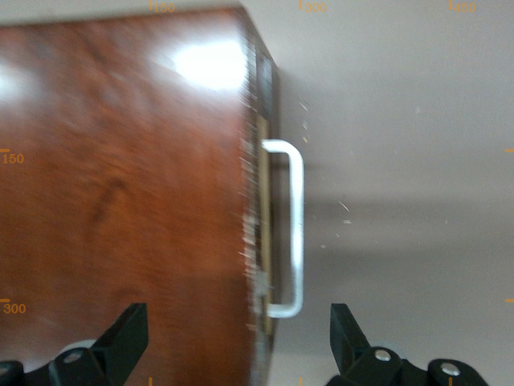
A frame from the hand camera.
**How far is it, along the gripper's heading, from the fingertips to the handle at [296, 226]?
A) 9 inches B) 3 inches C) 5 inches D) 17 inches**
C) 5 inches

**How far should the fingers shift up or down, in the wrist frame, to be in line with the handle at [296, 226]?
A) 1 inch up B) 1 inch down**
A) 1 inch up

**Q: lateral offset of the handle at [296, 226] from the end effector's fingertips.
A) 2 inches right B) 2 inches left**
A) 2 inches right

